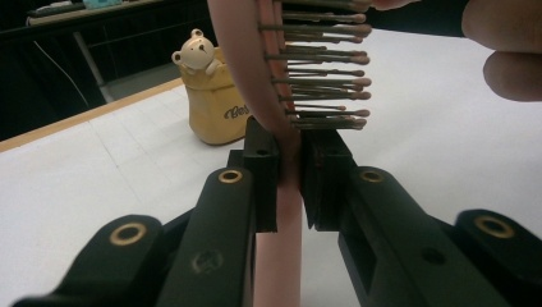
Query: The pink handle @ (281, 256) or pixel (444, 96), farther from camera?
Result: pixel (444, 96)
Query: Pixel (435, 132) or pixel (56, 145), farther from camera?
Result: pixel (56, 145)
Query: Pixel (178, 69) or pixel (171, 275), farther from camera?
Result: pixel (178, 69)
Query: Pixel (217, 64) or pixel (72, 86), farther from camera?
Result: pixel (72, 86)
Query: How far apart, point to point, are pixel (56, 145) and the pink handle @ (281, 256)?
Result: 13.7 inches
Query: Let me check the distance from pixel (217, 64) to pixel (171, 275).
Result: 8.5 inches
